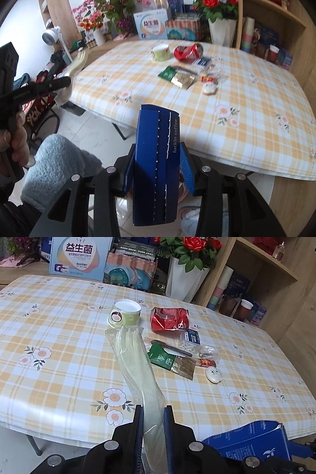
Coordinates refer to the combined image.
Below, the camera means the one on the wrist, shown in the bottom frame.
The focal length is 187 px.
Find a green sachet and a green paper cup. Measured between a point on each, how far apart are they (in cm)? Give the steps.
Green sachet: at (161, 358), depth ≈ 39.3 cm
Green paper cup: at (124, 313), depth ≈ 42.8 cm
Difference in the image plane ≈ 13.8 cm
Depth difference = 42.8 − 39.3 = 3.5 cm
Total distance = √(difference in the image plane² + depth difference²) = √(13.8² + 3.5²) = 14.2 cm
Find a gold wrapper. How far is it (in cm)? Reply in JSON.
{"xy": [185, 366], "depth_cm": 40.0}
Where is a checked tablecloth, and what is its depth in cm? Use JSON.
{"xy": [33, 331], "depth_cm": 35.8}
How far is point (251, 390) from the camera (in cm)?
43.0
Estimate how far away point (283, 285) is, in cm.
74.4
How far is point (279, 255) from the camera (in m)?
0.649
